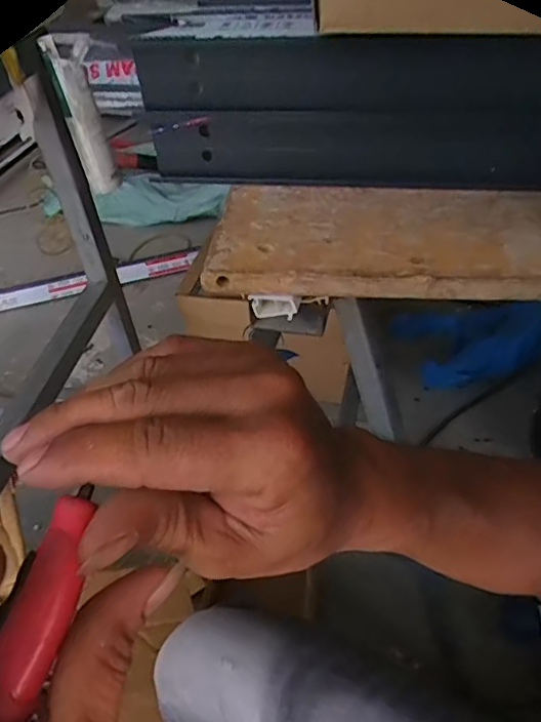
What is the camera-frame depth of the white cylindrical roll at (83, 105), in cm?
80.0
